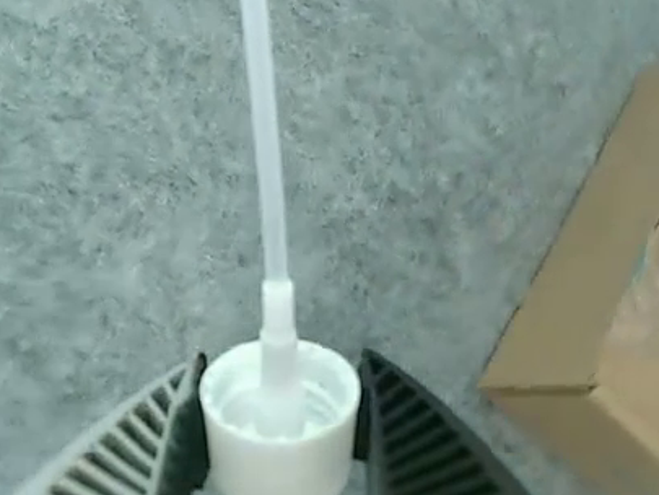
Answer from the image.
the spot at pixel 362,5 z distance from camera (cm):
25.8
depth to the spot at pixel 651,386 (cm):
27.4
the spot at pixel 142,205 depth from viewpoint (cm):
21.1
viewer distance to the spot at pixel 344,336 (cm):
23.3
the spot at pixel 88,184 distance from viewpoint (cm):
20.6
